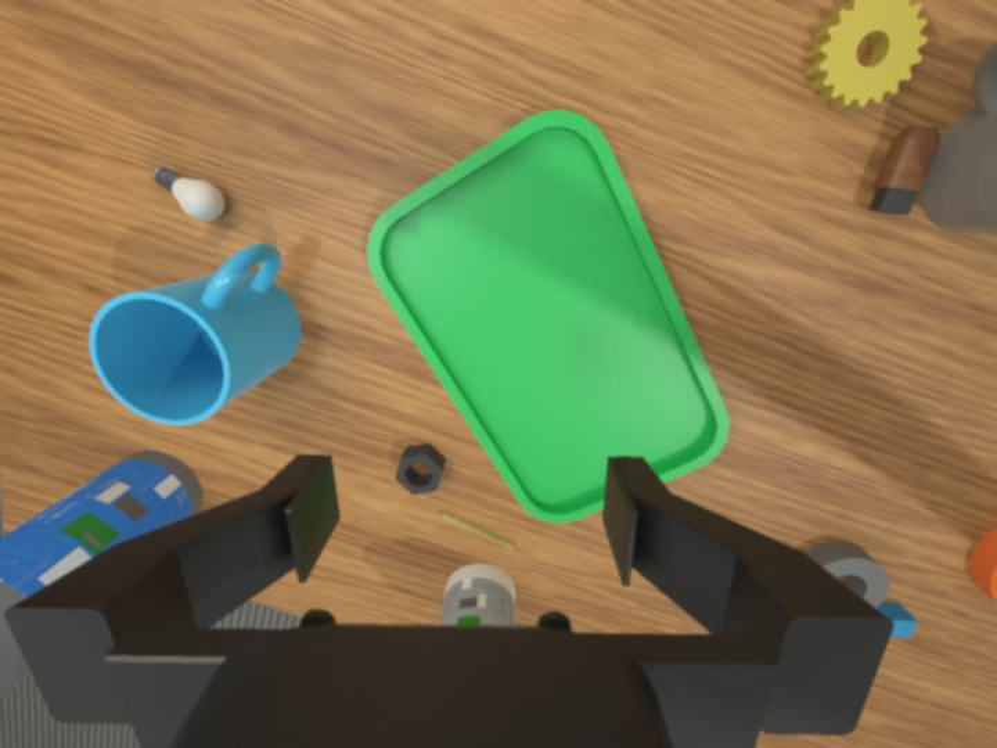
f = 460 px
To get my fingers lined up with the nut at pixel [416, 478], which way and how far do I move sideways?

About 5.7 cm left.

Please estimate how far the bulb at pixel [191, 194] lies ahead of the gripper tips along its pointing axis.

About 17.4 cm, forward only.

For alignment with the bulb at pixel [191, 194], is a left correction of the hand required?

yes

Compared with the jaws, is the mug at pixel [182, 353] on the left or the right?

I'm going with left.

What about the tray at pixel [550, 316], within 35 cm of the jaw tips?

yes

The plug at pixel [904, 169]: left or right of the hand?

For the plug at pixel [904, 169], it's right.

